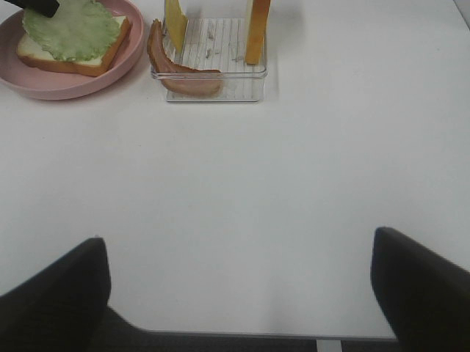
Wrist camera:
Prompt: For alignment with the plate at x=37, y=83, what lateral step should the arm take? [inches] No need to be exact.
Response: left 9 inches

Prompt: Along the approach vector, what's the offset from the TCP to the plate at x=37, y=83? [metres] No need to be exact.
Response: 0.37 metres

